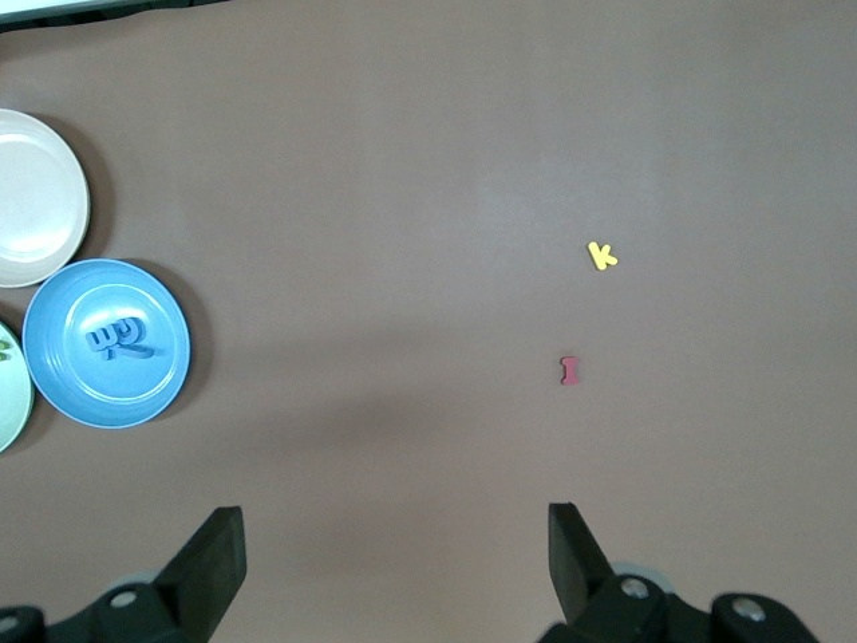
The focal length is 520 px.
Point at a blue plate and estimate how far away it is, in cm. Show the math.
Position in the image: (105, 328)
Opposite edges: (46, 283), (168, 405)
Size in the image = √((168 − 46)² + (405 − 283)²) = 173 px
Real size ≈ 20.0 cm
Depth = focal length × real size ÷ size in the image = 520 × 20.0 ÷ 173 = 60.1 cm
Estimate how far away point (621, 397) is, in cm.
59.7
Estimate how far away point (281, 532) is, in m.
0.63
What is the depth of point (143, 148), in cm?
59.3
